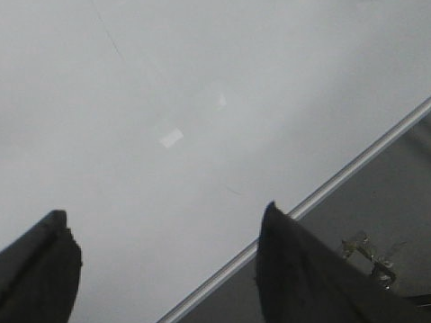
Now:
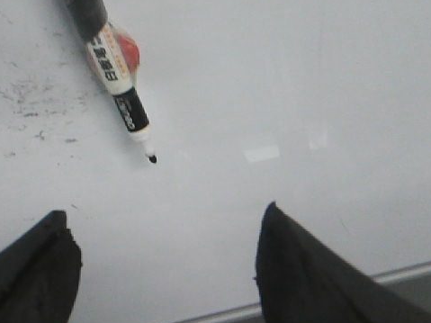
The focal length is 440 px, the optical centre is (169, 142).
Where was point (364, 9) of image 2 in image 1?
[139, 1]
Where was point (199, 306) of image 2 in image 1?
[138, 321]
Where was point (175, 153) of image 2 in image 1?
[32, 201]
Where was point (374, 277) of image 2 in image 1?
hidden
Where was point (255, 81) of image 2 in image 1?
[74, 104]
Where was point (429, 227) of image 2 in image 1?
[303, 156]
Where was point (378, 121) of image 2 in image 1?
[208, 90]
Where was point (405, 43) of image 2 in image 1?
[193, 15]
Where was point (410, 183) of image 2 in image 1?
[266, 128]
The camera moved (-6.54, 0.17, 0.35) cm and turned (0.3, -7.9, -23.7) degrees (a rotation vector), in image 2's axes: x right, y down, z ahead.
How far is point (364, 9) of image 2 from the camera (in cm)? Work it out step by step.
Same point in image 1: (139, 1)
Lens distortion: small
With the camera's turn undone = (139, 1) rotated by (-0.3, 7.9, 23.7) degrees = (257, 14)
Disparity in x = 257 - 364 = -107 px
Pixels from centre = 257 - 169 = 88 px
Depth = (focal length * move right - pixels from centre * move ahead) / disparity = (440 * (-6.54) - 88 * 0.35) / (-107) = (-2877.6 - 30.8) / (-107) = -2908.4 / (-107) = 27.2 cm
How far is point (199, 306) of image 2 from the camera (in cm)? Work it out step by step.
Same point in image 1: (138, 321)
Lens distortion: small
With the camera's turn undone = (138, 321) rotated by (-0.3, 7.9, 23.7) degrees = (128, 307)
Disparity in x = 128 - 199 = -71 px
Pixels from centre = 128 - 169 = -41 px
Depth = (focal length * move right - pixels from centre * move ahead) / disparity = (440 * (-6.54) - (-41) * 0.35) / (-71) = (-2877.6 - (-14.35)) / (-71) = -2863.25 / (-71) = 40.3 cm
